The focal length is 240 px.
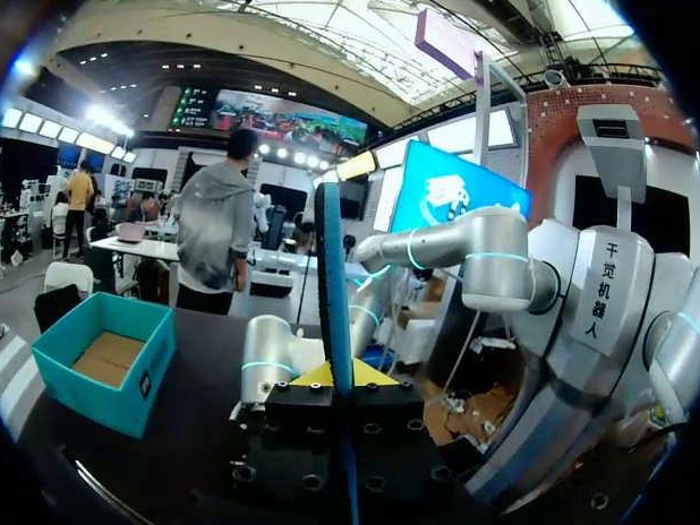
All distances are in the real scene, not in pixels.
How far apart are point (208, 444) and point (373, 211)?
5370 mm

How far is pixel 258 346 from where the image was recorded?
39.1 centimetres

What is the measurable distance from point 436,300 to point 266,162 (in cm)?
485.2

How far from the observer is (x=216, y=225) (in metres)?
1.118

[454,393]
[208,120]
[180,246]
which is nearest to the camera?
[180,246]

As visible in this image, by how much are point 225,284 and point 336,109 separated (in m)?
5.567

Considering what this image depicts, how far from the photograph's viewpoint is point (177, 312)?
75.8 cm

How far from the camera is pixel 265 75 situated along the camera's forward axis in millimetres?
4142

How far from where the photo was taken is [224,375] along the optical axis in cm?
54.4

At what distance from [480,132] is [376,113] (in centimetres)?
442.4

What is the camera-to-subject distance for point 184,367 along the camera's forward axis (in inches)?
19.78

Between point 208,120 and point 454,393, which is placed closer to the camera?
point 454,393

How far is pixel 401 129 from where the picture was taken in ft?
16.759

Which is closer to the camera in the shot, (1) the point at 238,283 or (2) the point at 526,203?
(1) the point at 238,283

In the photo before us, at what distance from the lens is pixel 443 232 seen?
0.436 metres

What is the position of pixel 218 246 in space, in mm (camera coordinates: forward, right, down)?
(1127, -694, -90)

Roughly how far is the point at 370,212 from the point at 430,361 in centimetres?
408.6

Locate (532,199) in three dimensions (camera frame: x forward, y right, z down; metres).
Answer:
(1.786, 1.793, -0.627)

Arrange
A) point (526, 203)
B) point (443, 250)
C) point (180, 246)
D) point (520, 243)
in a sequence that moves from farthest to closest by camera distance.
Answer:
point (526, 203) → point (180, 246) → point (443, 250) → point (520, 243)

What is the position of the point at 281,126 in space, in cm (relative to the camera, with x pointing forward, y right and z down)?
(502.1, -165.7, -335.7)

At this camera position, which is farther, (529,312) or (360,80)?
(360,80)

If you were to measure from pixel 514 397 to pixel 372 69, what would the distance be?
6.445 metres

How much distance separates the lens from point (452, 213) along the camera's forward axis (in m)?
1.377
